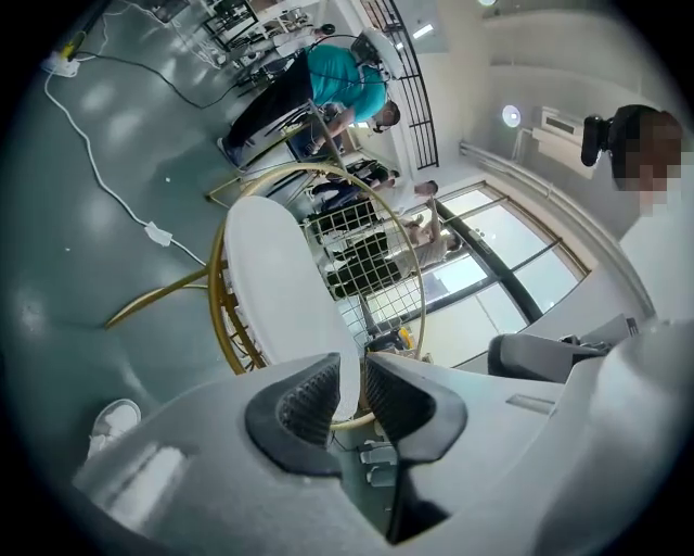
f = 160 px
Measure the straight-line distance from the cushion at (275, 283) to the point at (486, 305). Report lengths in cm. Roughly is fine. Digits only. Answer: 298
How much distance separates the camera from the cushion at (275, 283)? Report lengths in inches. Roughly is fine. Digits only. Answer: 8
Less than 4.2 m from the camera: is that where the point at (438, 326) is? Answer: yep
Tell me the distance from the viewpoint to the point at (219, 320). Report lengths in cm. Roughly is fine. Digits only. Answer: 14
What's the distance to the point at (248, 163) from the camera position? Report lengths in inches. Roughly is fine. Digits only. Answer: 38
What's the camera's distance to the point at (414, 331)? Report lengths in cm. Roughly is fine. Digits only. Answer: 233
